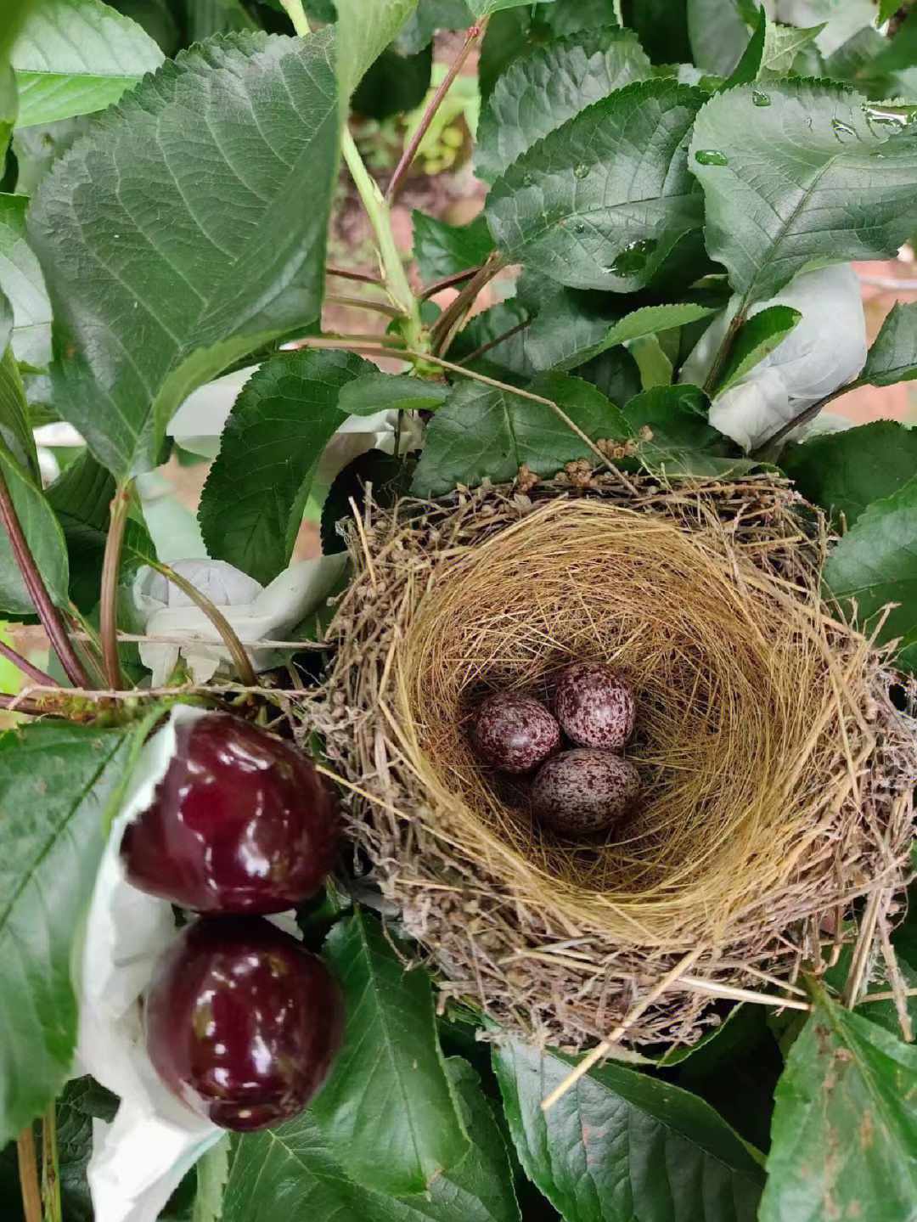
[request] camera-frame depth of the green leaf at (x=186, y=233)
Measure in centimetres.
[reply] 15.9
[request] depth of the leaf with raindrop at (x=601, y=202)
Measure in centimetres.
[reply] 20.3
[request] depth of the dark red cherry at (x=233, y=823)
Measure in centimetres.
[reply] 15.7
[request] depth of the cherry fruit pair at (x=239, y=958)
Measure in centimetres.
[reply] 16.2
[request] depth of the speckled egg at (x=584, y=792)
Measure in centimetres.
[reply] 24.9
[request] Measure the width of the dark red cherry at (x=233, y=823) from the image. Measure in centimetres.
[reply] 2.9
